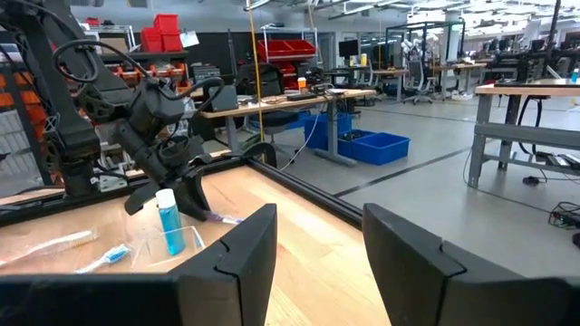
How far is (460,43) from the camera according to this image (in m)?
5.450

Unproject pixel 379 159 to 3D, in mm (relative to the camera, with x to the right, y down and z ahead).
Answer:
(895, -46, 2986)

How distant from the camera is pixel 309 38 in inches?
210.97

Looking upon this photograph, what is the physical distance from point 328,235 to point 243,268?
38.9 centimetres

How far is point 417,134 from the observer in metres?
3.983

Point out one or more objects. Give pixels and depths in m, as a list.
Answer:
- table (317, 244): 0.414 m

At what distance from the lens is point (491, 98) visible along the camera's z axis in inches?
85.97

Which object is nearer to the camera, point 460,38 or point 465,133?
point 465,133

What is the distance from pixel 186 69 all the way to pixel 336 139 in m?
1.710

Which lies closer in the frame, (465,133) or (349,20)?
(465,133)

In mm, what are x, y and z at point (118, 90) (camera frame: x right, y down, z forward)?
(-289, -124, 486)

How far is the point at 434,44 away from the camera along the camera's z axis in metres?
5.603

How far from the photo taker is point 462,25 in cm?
528.7

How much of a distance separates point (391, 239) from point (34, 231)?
64.6cm

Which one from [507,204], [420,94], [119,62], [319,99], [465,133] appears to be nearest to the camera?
[119,62]

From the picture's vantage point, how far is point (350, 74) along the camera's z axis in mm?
4886

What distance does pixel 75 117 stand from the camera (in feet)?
1.811

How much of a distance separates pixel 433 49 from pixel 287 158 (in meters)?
4.209
